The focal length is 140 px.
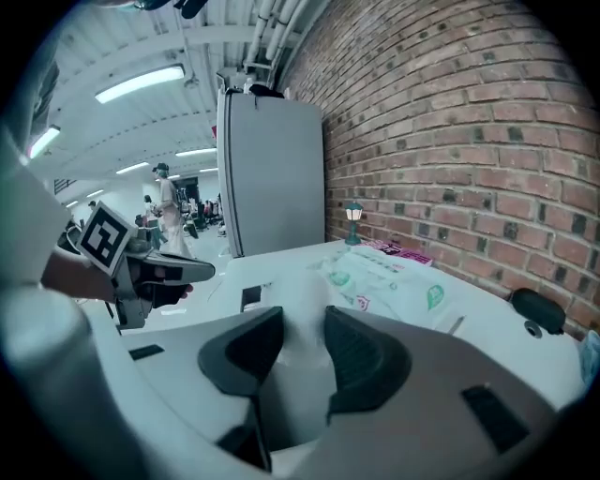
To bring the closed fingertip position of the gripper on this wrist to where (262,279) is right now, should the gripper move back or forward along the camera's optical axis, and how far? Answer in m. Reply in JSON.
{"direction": "forward", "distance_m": 0.275}

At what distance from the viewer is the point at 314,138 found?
68.0 centimetres

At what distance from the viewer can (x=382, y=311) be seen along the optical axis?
0.122 metres

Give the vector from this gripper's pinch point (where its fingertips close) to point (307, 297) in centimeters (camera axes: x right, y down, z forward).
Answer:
(1.1, -0.6, 0.2)

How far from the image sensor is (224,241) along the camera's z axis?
3.260 m

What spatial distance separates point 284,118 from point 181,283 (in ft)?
2.626

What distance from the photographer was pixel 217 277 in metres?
1.754

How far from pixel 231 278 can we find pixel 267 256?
178mm

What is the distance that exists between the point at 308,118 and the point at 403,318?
90.0 cm

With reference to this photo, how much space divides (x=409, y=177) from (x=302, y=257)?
18.65 inches

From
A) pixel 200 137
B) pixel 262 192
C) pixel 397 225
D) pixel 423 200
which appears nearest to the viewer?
pixel 423 200

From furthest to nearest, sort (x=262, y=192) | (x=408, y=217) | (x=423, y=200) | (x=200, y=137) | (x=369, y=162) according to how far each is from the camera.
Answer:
(x=200, y=137) > (x=262, y=192) > (x=369, y=162) > (x=408, y=217) > (x=423, y=200)

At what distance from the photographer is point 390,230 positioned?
1.678 ft

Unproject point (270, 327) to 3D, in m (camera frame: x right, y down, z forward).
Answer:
(-0.022, 0.063, 0.089)

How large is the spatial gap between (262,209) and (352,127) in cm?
60.2

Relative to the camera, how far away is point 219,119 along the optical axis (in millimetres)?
477

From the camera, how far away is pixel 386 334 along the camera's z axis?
5.9 centimetres

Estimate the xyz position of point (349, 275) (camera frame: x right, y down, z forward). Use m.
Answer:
(0.059, 0.047, 0.173)

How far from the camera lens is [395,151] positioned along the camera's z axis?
417mm

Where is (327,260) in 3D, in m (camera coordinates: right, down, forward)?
(0.042, 0.036, 0.232)

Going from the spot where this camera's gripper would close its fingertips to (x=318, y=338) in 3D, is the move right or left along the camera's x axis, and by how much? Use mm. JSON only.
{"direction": "right", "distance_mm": 19}

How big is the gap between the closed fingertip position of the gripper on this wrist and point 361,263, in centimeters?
11.4

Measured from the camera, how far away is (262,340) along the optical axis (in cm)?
7.8

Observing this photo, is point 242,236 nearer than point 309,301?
No

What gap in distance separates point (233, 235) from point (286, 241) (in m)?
0.275

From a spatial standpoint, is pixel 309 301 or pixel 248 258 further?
pixel 248 258

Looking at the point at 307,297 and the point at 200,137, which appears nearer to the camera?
the point at 307,297
